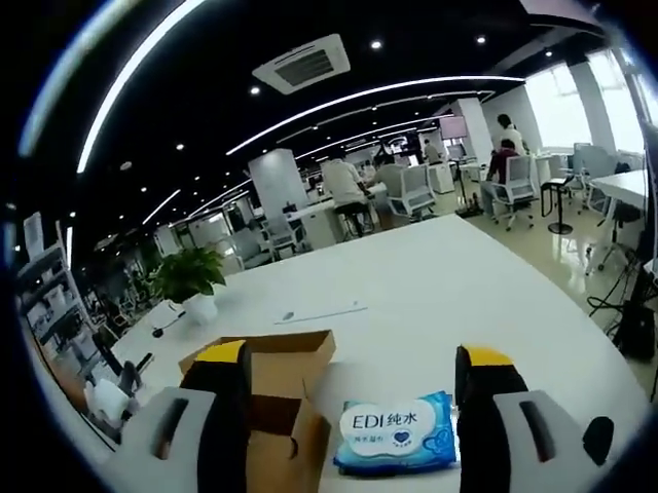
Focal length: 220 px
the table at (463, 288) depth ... 466 mm
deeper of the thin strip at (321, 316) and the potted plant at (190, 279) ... The potted plant
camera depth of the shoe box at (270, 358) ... 375 mm
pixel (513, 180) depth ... 1899 mm
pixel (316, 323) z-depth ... 540 mm
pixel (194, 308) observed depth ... 689 mm
